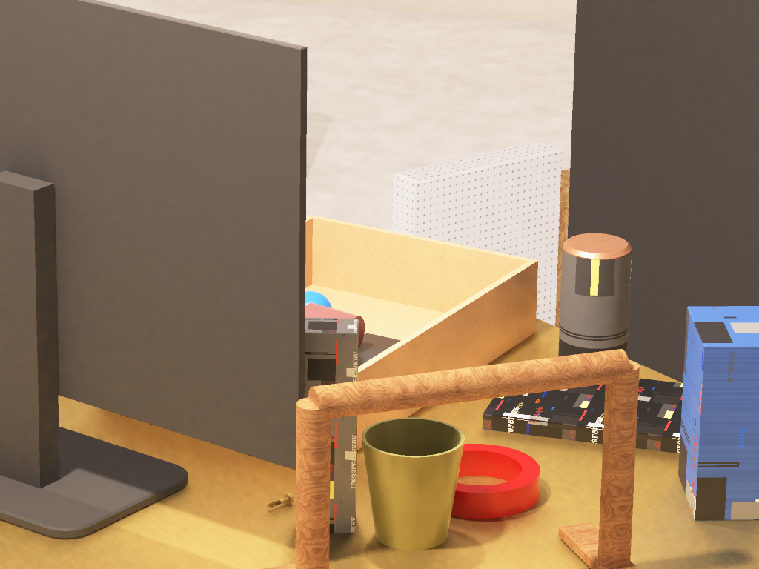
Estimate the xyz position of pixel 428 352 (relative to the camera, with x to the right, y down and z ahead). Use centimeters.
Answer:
(4.5, 6.3, 293.5)

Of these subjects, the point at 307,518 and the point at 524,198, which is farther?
the point at 524,198

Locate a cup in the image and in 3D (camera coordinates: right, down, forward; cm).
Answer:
(412, 479), at (2.7, 16.1, 261.7)

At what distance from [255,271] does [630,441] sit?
33.2 cm

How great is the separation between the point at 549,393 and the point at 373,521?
307 millimetres

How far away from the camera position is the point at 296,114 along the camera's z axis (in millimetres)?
2479

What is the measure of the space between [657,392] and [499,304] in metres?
0.193

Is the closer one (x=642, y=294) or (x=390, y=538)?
(x=390, y=538)

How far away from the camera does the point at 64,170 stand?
264.9 cm

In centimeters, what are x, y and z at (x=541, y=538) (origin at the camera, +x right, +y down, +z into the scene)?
(13.6, 21.4, 267.5)

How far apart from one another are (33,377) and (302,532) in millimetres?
336

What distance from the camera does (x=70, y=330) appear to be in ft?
8.845

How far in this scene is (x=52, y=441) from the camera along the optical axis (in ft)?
8.961

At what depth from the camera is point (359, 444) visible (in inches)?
112.19

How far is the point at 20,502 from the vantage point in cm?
270.4

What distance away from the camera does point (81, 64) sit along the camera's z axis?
2.604 m

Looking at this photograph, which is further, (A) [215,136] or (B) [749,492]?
(B) [749,492]

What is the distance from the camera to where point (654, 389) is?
2.956m
